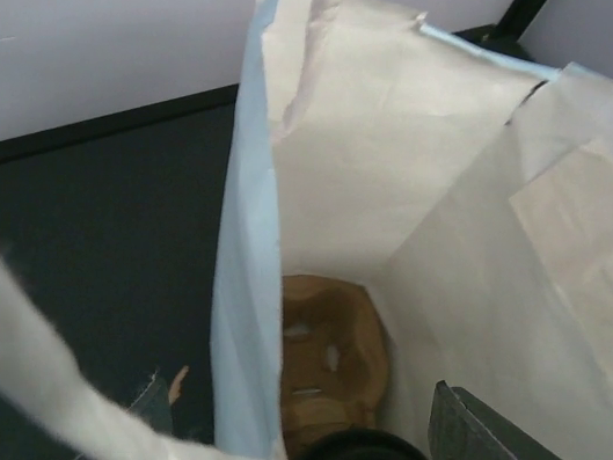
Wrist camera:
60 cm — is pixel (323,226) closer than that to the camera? yes
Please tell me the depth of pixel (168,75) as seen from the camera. about 44.3 cm
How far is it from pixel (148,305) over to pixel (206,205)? about 10.2 cm
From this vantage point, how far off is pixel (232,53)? about 46.4 cm
